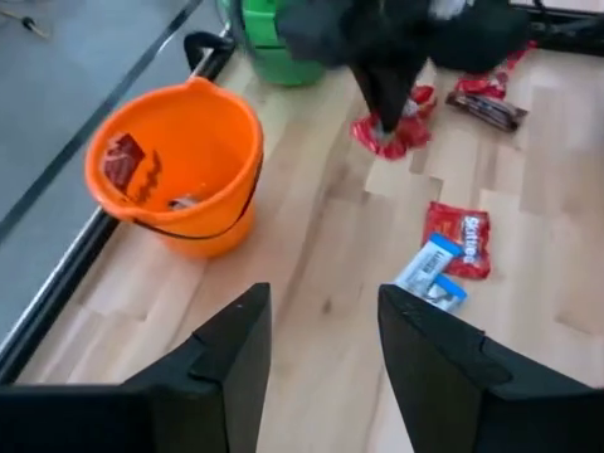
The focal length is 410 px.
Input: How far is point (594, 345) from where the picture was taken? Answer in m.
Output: About 0.388 m from the camera.
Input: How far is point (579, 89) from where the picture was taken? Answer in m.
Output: About 0.561 m from the camera.
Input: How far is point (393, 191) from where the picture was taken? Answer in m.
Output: About 0.495 m from the camera.
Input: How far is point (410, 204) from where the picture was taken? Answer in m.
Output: About 0.483 m from the camera.
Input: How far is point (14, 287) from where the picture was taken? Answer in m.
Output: About 1.405 m from the camera.
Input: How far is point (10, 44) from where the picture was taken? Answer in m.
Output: About 2.185 m from the camera.
